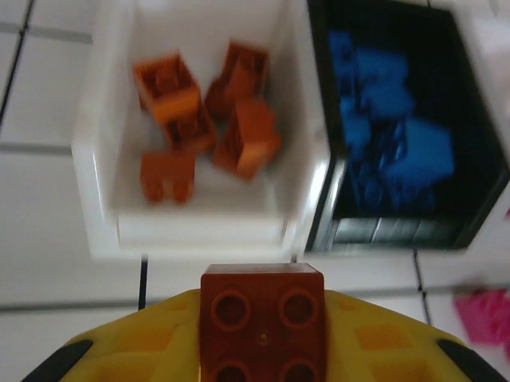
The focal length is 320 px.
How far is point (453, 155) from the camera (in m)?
0.220
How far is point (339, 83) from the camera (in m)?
0.231
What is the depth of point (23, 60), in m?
0.228
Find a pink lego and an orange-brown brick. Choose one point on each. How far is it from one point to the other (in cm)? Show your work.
Pink lego: at (484, 310), depth ≈ 21.8 cm
Orange-brown brick: at (263, 316), depth ≈ 7.7 cm
Offset across the image ≈ 16.7 cm
Depth offset = 21.8 − 7.7 = 14.1 cm
Distance = √(offset across the image² + depth offset²) = √(16.7² + 14.1²) = 21.9 cm
